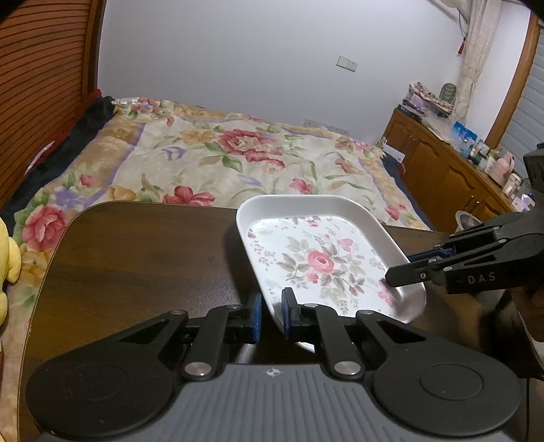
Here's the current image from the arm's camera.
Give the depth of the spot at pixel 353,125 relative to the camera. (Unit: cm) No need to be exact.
200
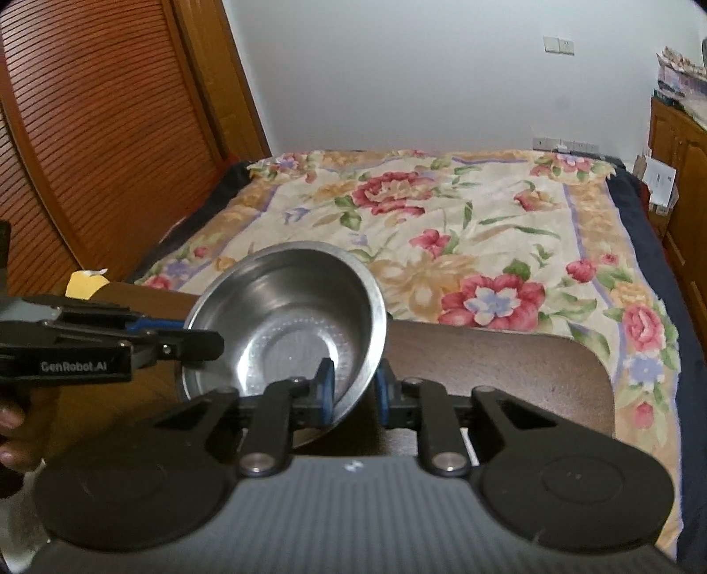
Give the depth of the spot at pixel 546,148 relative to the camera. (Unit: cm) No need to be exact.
155
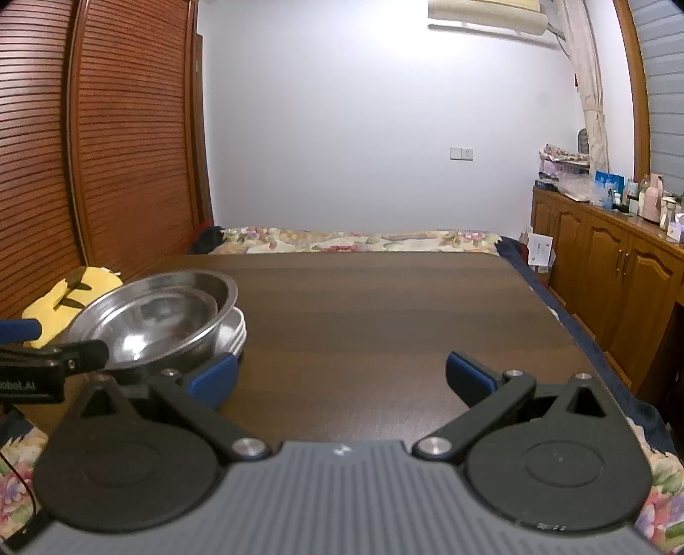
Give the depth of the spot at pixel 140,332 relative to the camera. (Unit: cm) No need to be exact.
28
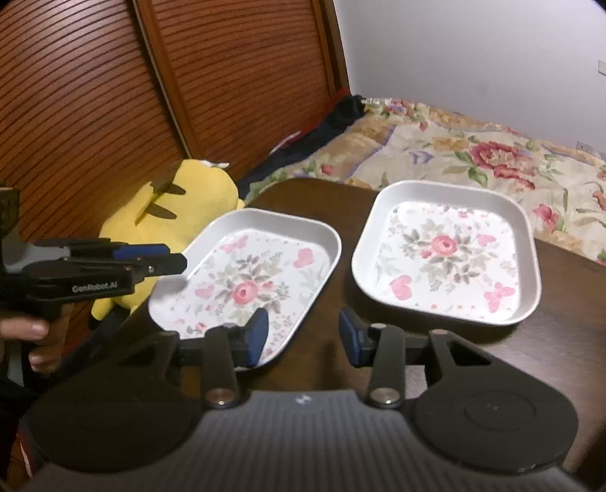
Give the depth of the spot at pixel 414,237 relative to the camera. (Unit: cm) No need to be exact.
24
